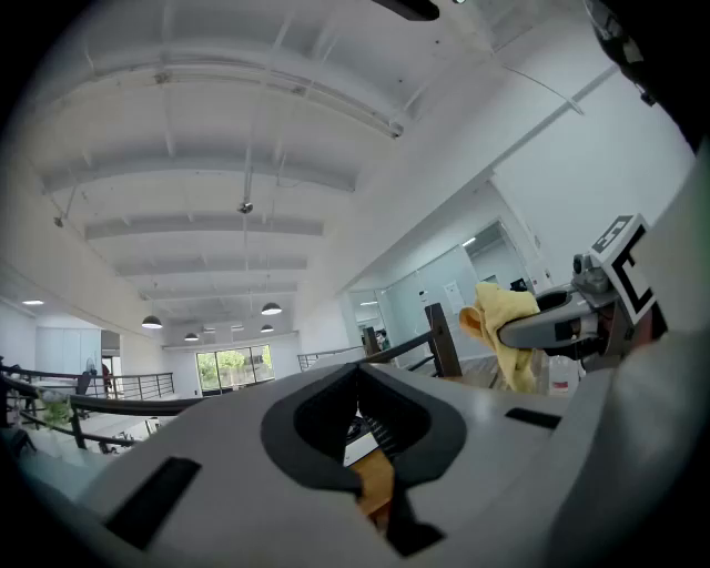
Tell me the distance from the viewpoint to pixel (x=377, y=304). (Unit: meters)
Roughly 4.691 meters.

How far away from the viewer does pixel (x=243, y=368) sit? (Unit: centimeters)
Roughly 550.2 centimeters.

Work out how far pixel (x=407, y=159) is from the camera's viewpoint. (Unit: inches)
Roughly 69.9 inches.

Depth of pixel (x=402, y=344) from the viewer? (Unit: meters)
Roughly 1.304 meters.

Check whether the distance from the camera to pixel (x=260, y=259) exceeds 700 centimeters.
No.

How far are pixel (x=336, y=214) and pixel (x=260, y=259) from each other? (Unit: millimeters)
Roughly 2375 millimeters.

